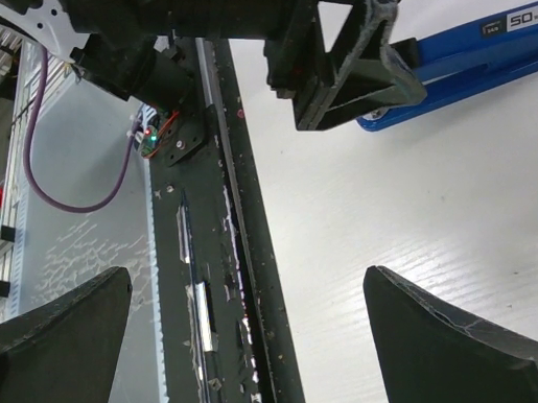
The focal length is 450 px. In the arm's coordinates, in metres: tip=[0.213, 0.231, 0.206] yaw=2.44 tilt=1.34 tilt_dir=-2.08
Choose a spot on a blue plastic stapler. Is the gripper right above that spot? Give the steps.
Blue plastic stapler: pixel (512, 44)
Where the gripper would land: (444, 338)
Error right in the image ≈ 0.080 m
Error up in the image ≈ 0.171 m
Image right, in the arm's axes = (cos(yaw), sin(yaw)) = (cos(2.44), sin(2.44)) = (-0.764, 0.645)
Image up, in the arm's axes = (-sin(yaw), cos(yaw)) = (-0.645, -0.764)
Move = error right × image right + error up × image up = 0.080 × (-0.764, 0.645) + 0.171 × (-0.645, -0.764) = (-0.171, -0.079) m
New position = tip + move = (0.213, 0.231) + (-0.171, -0.079) = (0.042, 0.152) m
Distance to move = √((-0.171)² + (-0.079)²) = 0.188 m
Lined up (within 0.02 m)? 0.188 ≥ 0.02, so no
